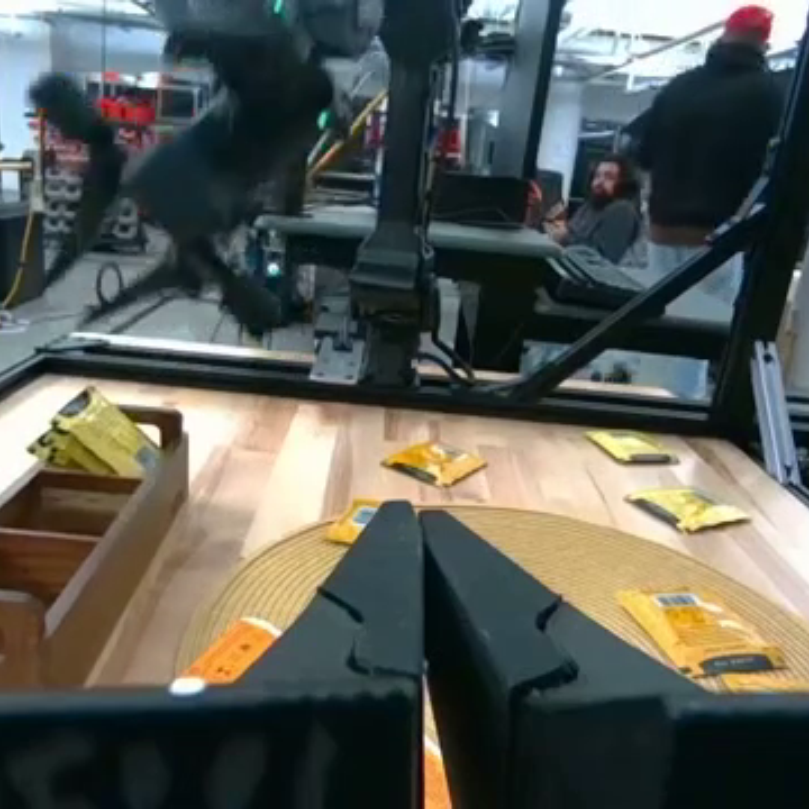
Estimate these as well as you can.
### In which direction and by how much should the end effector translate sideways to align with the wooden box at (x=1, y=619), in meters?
left 0.153 meters

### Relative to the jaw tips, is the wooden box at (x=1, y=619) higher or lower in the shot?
lower

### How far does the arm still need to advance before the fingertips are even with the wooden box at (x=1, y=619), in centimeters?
14.5 centimeters

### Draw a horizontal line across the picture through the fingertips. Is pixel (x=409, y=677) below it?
yes

